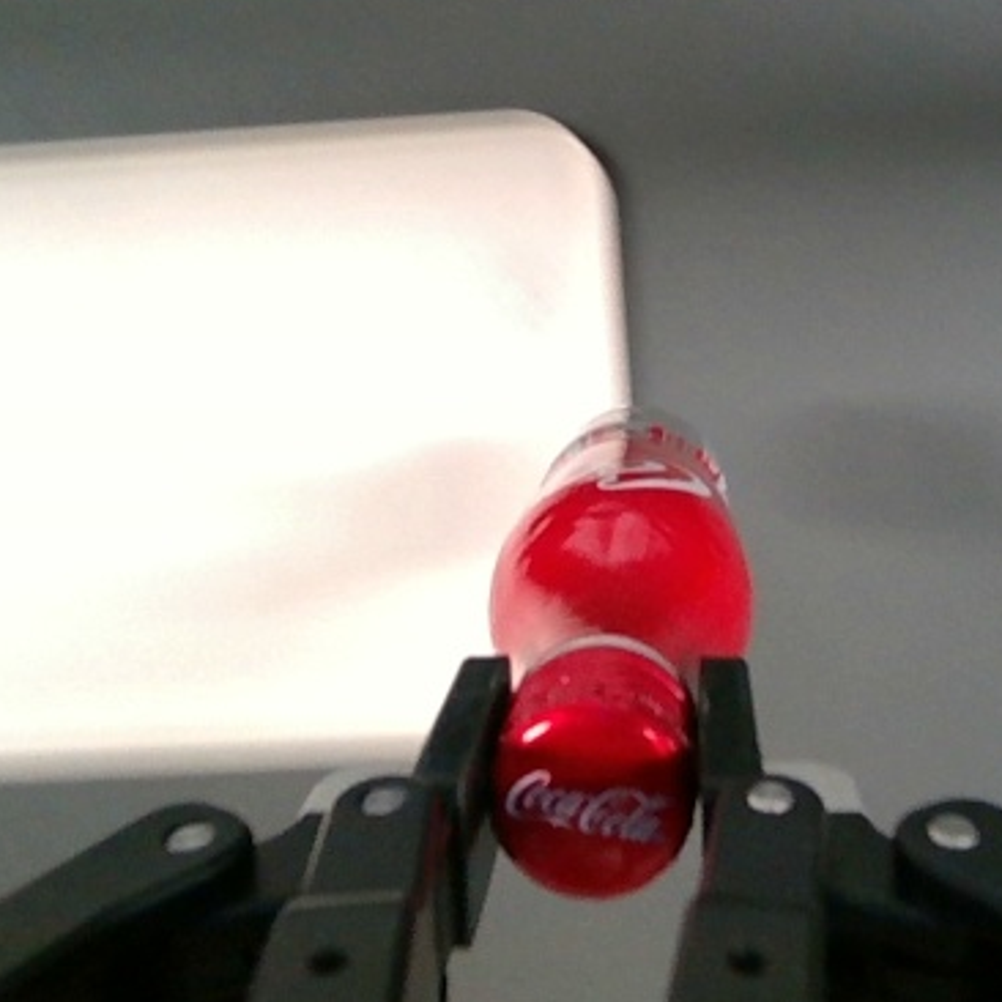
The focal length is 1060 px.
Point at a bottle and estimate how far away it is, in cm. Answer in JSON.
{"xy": [622, 584], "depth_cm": 17.0}
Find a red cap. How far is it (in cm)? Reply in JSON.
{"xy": [598, 778], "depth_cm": 12.5}
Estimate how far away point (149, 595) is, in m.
0.447
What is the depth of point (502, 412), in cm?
43.6
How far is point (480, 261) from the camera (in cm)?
43.1
